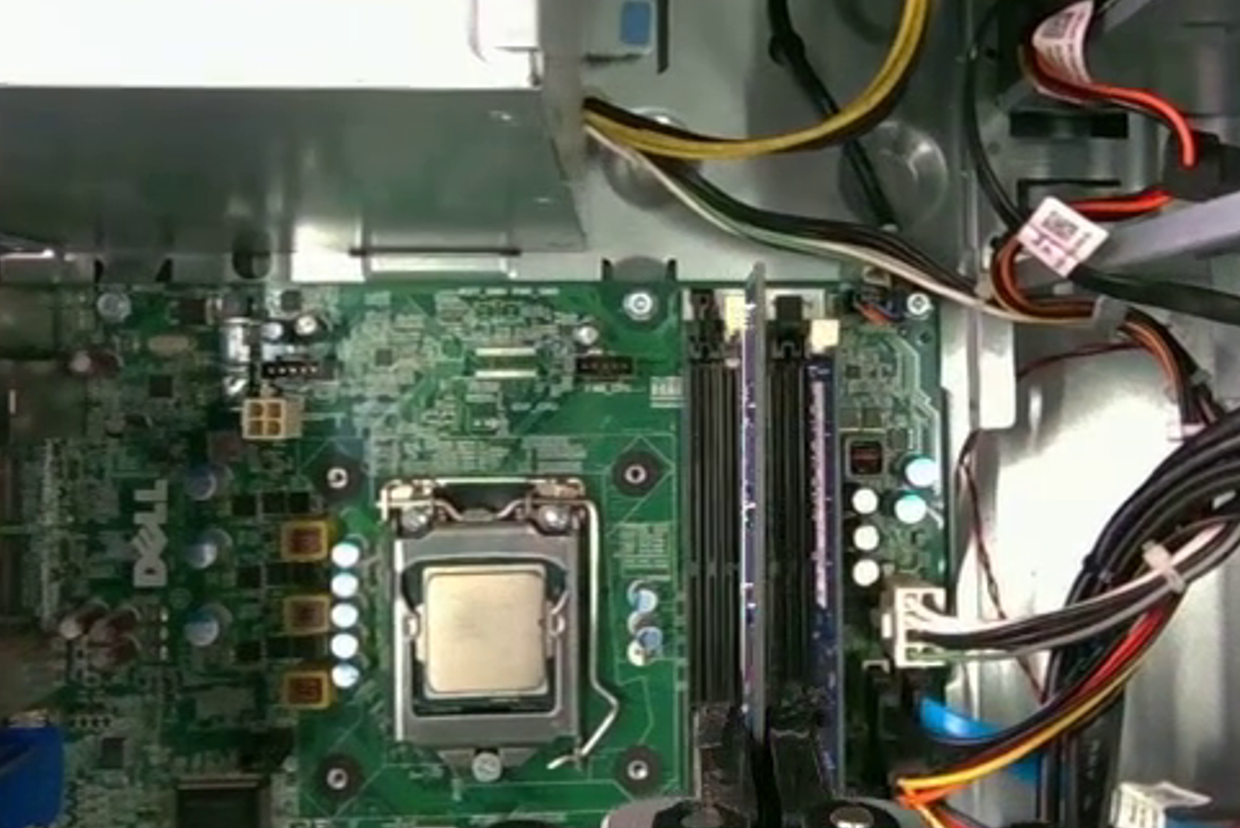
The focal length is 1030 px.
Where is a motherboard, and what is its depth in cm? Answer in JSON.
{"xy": [346, 599], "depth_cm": 25.5}
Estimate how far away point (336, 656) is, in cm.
25.2
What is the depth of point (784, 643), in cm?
25.9
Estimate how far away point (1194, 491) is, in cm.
21.7
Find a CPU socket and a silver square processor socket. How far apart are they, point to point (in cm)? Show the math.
CPU socket: pixel (488, 548), depth ≈ 25.4 cm
Silver square processor socket: pixel (483, 643), depth ≈ 25.3 cm
Offset in the image plane ≈ 2.4 cm
Depth offset = 25.4 - 25.3 = 0.1 cm
Straight-line distance = sqrt(offset in the image plane^2 + depth offset^2) = sqrt(2.4^2 + 0.1^2) = 2.4 cm
